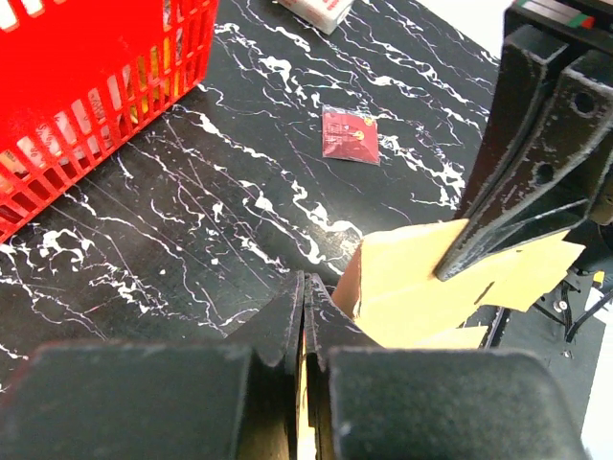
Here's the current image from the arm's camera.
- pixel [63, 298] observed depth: 32.3 centimetres
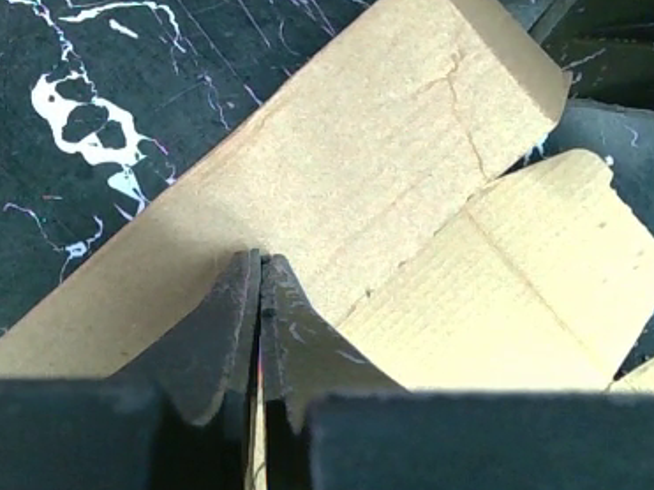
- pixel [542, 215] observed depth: 25.1 centimetres
